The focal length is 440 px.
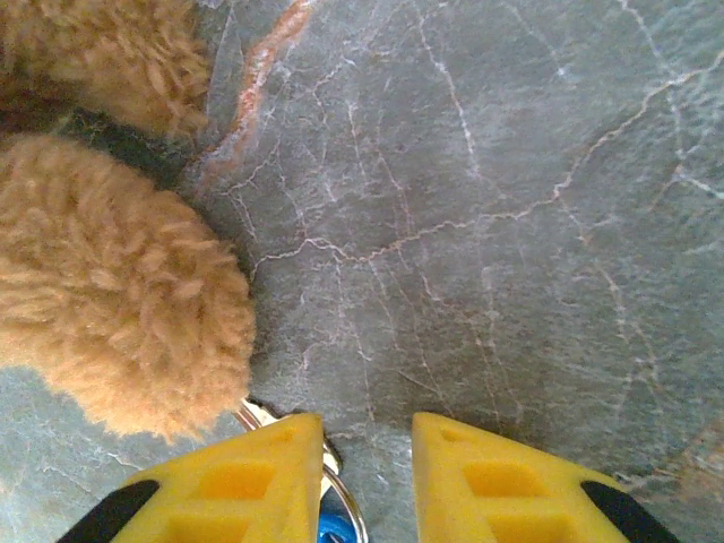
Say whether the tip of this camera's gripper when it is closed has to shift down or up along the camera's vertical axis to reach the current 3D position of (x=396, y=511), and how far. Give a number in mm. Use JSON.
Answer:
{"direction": "down", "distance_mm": 21}

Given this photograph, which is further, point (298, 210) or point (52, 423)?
point (52, 423)

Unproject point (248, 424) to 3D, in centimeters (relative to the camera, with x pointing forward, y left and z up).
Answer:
(11.8, 3.2, -4.2)

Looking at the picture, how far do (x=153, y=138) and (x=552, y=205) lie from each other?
0.105 meters

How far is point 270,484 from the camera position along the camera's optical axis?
65 millimetres

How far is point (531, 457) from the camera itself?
7.1 cm

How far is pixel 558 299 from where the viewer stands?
7.5 centimetres

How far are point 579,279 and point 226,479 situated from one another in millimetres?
67

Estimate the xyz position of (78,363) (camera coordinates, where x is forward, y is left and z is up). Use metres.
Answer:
(0.082, 0.054, -0.018)

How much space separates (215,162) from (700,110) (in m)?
0.098

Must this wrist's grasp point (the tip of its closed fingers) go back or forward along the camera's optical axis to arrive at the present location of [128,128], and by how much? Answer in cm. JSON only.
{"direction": "forward", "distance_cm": 3.2}

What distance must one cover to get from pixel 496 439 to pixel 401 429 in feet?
0.080

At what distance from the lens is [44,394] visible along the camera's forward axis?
0.185 m

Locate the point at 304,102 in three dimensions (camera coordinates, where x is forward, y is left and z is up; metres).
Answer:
(0.094, 0.013, 0.035)

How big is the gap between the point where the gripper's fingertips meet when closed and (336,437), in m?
0.015

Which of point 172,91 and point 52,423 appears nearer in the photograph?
point 172,91

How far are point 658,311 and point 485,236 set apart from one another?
0.096 ft

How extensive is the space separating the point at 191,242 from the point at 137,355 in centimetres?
2.4

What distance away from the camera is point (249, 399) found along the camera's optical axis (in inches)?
4.68

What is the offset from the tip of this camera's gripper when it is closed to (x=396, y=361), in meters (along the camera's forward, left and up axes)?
(0.000, -0.006, 0.015)

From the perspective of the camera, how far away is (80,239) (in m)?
0.079

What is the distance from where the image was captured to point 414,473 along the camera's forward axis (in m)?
0.089

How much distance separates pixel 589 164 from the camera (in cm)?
6.9

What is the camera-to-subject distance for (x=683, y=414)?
68 mm

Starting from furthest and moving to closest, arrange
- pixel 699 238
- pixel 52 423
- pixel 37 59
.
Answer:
pixel 52 423, pixel 37 59, pixel 699 238

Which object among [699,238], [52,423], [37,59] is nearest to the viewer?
[699,238]

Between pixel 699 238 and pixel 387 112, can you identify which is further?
pixel 387 112
